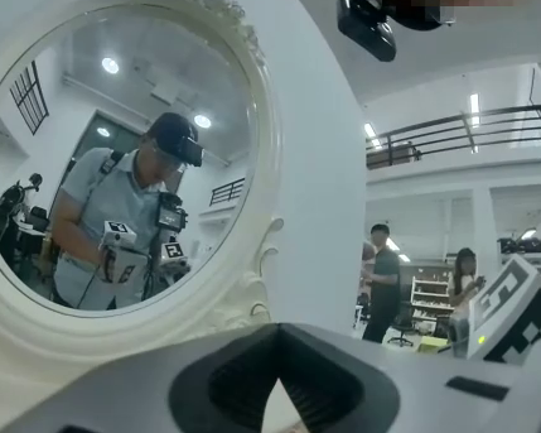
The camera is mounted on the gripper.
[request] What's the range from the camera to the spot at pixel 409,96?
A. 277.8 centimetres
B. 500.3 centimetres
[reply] A
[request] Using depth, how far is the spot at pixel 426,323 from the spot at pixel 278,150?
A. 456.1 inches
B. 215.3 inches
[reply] B
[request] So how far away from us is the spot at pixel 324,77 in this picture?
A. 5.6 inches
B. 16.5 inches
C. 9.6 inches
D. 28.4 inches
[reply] D
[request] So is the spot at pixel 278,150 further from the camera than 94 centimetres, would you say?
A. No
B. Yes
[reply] A
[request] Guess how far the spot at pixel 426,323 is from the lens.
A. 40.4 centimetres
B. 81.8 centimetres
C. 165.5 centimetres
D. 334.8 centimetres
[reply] D
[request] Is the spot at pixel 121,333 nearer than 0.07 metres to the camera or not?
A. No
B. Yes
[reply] A
